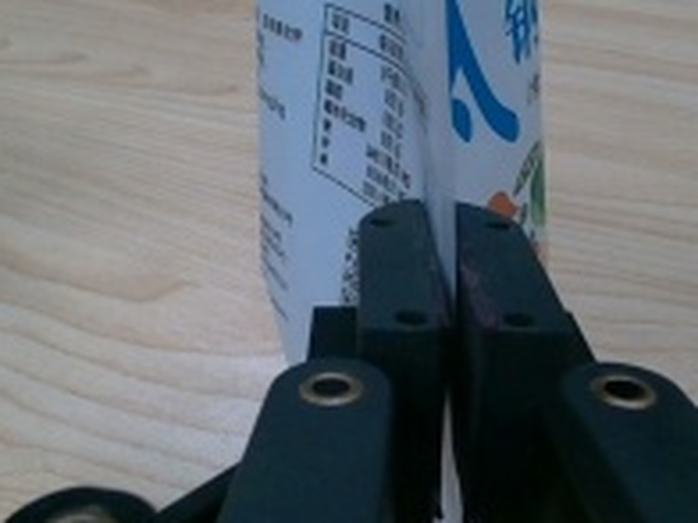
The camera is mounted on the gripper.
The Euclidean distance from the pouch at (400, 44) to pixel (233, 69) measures 22 cm.
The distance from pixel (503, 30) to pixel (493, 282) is 4 cm.
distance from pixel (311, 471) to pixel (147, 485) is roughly 14 cm
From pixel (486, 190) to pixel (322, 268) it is 3 cm.
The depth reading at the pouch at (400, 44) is 11 cm.
